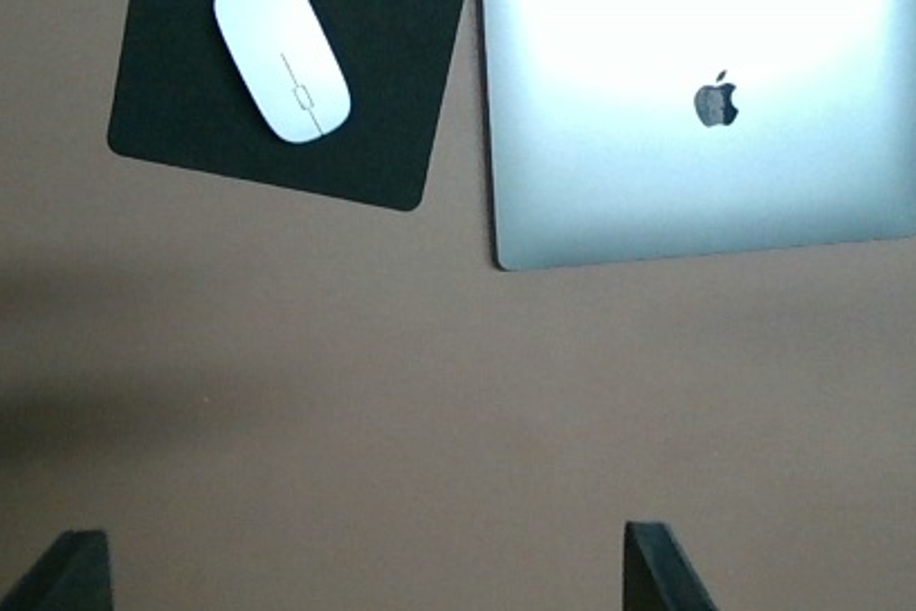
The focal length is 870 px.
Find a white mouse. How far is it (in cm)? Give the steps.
Position in the image: (272, 32)
Opposite edges: (241, 74), (325, 32)
Size in pixels = sqrt((325 - 241)**2 + (74 - 32)**2) = 94 px
Actual size ~ 5.8 cm
Depth = focal length * actual size / size in pixels = 870 * 5.8 / 94 = 53.7 cm
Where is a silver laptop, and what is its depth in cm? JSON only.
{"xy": [701, 95], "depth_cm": 57.7}
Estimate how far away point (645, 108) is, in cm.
57.5
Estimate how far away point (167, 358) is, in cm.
58.3
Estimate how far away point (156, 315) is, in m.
0.579
